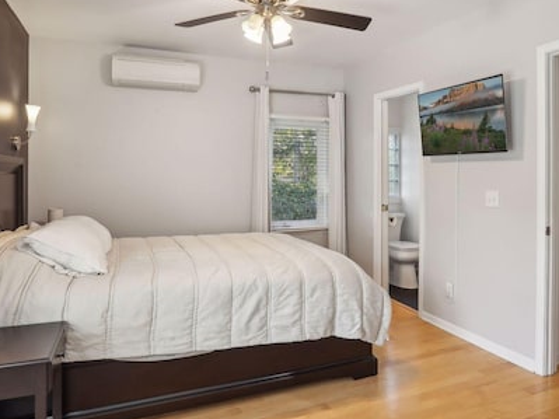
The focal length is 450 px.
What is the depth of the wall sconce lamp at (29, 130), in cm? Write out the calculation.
Endpoints: (36, 104), (15, 151)
Real span ~ 39.1 cm
Apparent span = sqrt((36 - 15)**2 + (151 - 104)**2) = 51 px
Depth = focal length * real span / apparent span = 450 * 39.1 / 51 = 345.0 cm
